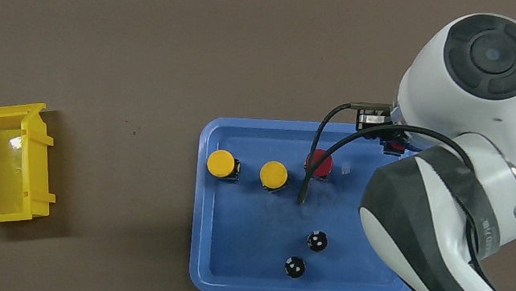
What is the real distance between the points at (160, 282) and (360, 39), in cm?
49.2
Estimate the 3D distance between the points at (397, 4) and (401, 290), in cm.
45.1
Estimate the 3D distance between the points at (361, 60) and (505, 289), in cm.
41.9
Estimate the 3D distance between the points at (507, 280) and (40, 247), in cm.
71.5
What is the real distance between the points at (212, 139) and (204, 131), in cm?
1.8
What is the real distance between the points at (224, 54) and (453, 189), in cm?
57.7
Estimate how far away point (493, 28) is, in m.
0.40
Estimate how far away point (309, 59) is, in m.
0.88
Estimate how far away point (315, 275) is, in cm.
84.3
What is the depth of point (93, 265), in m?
0.84
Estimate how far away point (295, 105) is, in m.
0.87
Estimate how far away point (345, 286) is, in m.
0.83
